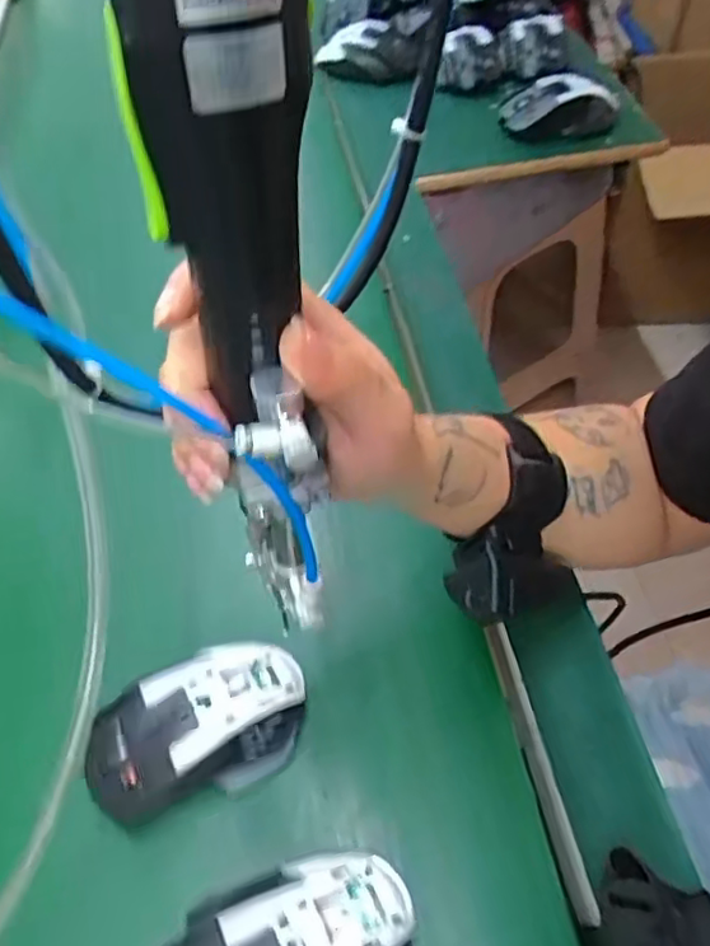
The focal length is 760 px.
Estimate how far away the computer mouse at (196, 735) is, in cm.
39.4
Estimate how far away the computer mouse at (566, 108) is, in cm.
74.6
